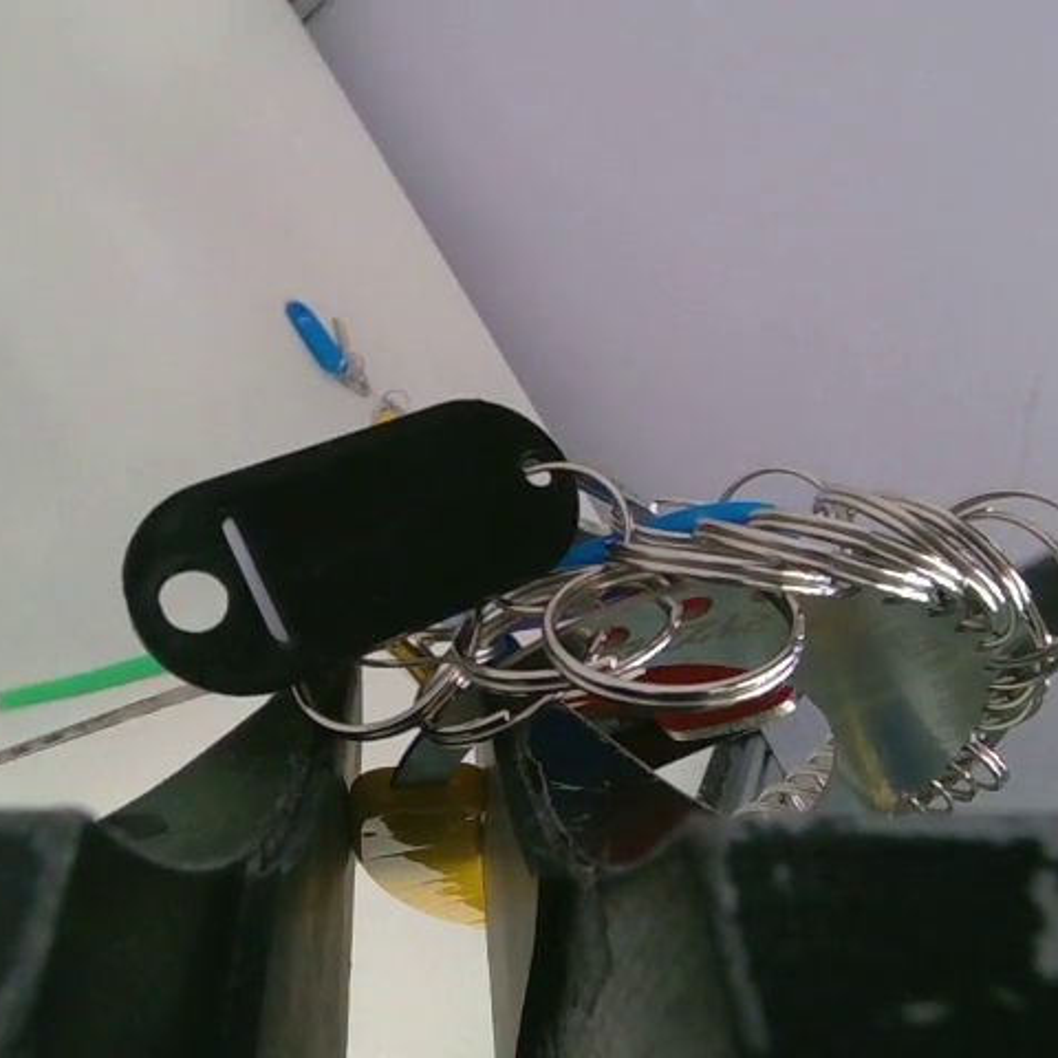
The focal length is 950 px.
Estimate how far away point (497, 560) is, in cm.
10.3
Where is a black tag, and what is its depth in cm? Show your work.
Pixel: (358, 538)
Edge pixels: (313, 448), (385, 640)
Size in the image = √((385 − 313)² + (640 − 448)²) = 205 px
Actual size ≈ 2.1 cm
Depth = focal length × actual size ÷ size in the image = 950 × 2.1 ÷ 205 = 9.7 cm
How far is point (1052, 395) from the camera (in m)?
0.642
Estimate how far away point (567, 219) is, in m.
0.753
